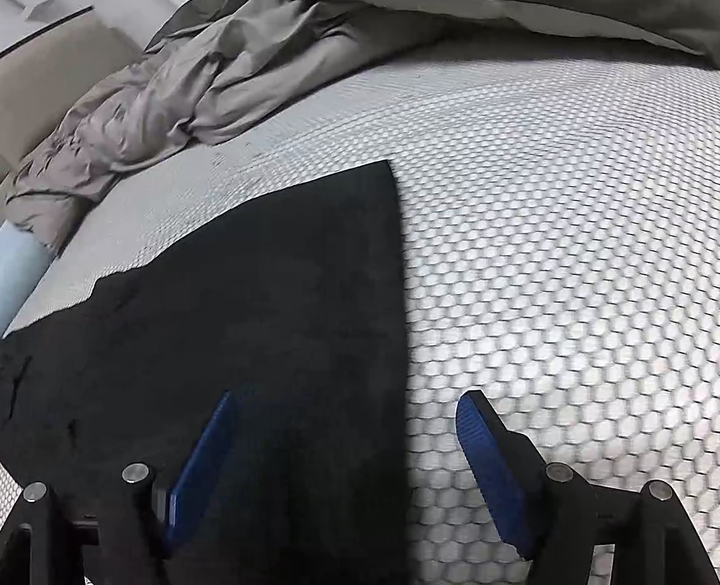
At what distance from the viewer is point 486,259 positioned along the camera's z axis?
0.658 ft

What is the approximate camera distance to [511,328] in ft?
0.549

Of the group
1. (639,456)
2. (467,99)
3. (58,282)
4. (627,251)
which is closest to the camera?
(639,456)

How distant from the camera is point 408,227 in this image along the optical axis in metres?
0.244

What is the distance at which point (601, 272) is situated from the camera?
16.3 cm

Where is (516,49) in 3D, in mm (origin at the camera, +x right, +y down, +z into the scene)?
(207, -316, 390)

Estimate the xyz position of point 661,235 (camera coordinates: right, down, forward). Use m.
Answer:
(0.165, -0.032, 0.157)

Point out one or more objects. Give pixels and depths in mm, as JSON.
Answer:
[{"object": "bed", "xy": [494, 113], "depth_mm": 301}]

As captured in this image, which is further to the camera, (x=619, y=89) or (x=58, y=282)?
(x=58, y=282)

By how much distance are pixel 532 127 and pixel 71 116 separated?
3.670ft

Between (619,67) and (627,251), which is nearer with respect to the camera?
(627,251)

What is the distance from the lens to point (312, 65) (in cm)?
53.0

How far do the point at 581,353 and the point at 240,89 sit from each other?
0.619m

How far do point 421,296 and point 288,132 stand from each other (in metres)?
0.361

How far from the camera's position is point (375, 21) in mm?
487

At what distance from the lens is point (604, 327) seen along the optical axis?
0.146 m

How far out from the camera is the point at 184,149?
658mm

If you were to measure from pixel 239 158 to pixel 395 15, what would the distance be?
334 millimetres
